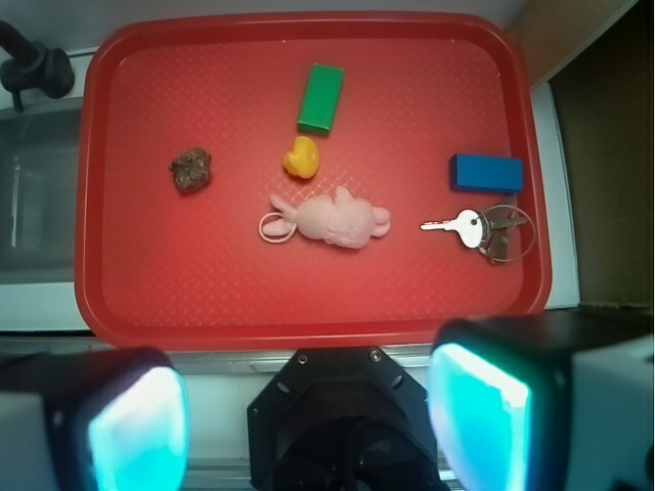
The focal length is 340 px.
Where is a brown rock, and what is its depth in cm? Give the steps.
Pixel: (190, 170)
Edges: (173, 180), (210, 162)
Apparent size = √((210 − 173)² + (180 − 162)²) = 41 px
Actual size ≈ 3.6 cm
Depth = focal length × actual size ÷ apparent size = 340 × 3.6 ÷ 41 = 29.9 cm
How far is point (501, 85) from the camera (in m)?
0.316
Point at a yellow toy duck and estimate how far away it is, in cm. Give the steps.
Pixel: (300, 160)
Edges: (292, 176), (315, 141)
Apparent size = √((315 − 292)² + (176 − 141)²) = 42 px
Actual size ≈ 3.8 cm
Depth = focal length × actual size ÷ apparent size = 340 × 3.8 ÷ 42 = 30.8 cm
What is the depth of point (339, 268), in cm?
29.8
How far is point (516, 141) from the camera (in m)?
0.304
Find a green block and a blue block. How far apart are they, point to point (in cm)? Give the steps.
Green block: pixel (320, 97), depth ≈ 30.5 cm
Blue block: pixel (488, 174), depth ≈ 29.3 cm
Difference in the image plane ≈ 16.5 cm
Depth difference = 30.5 − 29.3 = 1.2 cm
Straight-line distance = √(difference in the image plane² + depth difference²) = √(16.5² + 1.2²) = 16.5 cm
